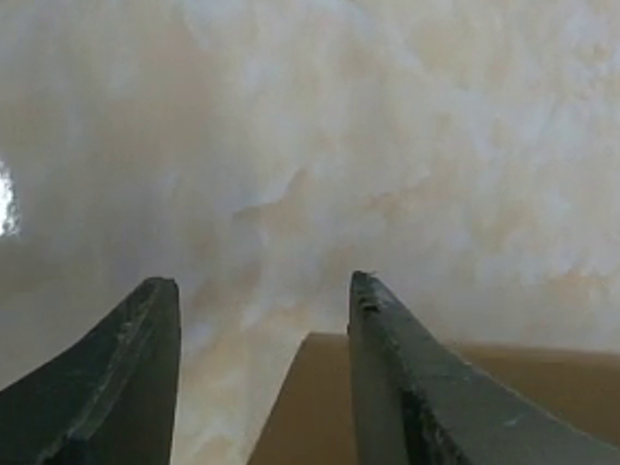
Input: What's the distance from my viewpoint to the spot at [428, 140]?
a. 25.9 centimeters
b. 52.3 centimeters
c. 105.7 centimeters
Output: a. 25.9 centimeters
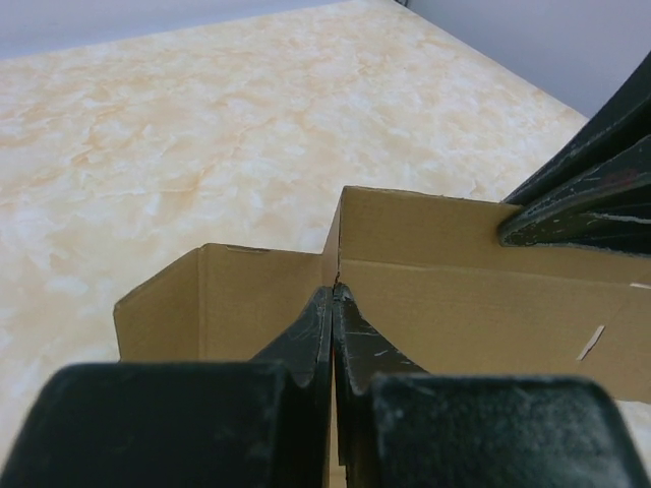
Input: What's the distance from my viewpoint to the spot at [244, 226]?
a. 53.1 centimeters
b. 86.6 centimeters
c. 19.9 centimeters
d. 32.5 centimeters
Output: d. 32.5 centimeters
